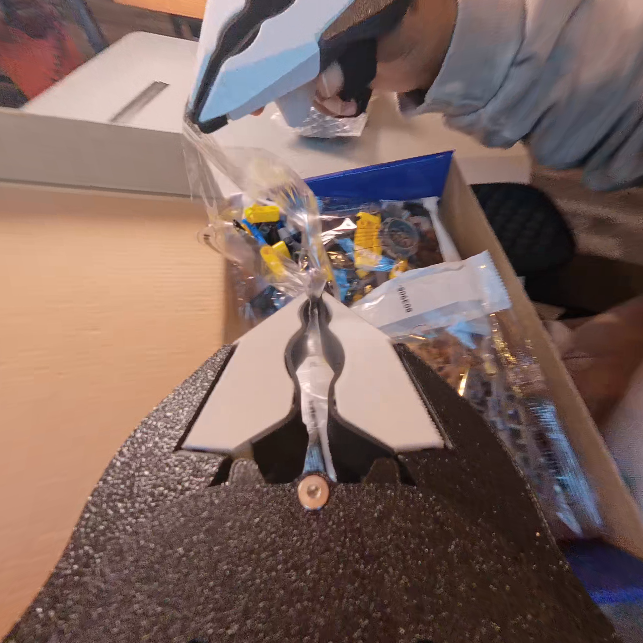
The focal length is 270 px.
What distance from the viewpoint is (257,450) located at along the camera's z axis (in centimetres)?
6.5

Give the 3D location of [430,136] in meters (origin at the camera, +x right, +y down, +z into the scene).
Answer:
(0.163, -0.278, 0.405)

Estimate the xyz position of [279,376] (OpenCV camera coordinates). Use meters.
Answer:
(-0.013, 0.017, 0.083)

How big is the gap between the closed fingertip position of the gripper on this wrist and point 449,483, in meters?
0.110

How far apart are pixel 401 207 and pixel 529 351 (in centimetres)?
16.8

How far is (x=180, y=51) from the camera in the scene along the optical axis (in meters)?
0.514

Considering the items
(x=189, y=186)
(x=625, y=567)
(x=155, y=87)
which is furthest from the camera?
(x=155, y=87)

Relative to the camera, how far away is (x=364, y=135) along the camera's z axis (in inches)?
16.00

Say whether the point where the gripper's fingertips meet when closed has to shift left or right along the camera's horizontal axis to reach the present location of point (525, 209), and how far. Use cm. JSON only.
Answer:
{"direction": "right", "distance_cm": 23.7}

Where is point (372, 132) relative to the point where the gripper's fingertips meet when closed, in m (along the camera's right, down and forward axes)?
(0.077, -0.272, 0.256)

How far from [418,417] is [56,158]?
32.5 centimetres

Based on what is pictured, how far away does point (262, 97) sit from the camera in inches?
5.15

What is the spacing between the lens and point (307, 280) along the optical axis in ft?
0.487

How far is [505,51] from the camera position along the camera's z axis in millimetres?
187

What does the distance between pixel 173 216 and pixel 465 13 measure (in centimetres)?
26.1

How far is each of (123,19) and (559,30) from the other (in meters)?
2.916

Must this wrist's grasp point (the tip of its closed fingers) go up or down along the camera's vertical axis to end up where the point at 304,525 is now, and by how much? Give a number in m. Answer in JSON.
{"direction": "down", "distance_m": 0.051}

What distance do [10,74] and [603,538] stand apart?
2759 millimetres

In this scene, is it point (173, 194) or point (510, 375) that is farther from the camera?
point (173, 194)

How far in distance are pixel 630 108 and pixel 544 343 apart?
0.197m

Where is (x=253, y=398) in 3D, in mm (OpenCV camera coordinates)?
(-19, 22, 76)

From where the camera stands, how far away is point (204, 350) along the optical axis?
202 mm

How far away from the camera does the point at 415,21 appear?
6.63 inches

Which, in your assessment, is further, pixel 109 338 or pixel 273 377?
pixel 109 338

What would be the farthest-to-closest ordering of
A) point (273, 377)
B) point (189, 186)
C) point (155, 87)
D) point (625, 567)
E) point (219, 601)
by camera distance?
point (155, 87)
point (189, 186)
point (625, 567)
point (273, 377)
point (219, 601)

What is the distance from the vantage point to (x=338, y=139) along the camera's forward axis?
40.2cm

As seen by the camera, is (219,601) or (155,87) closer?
(219,601)
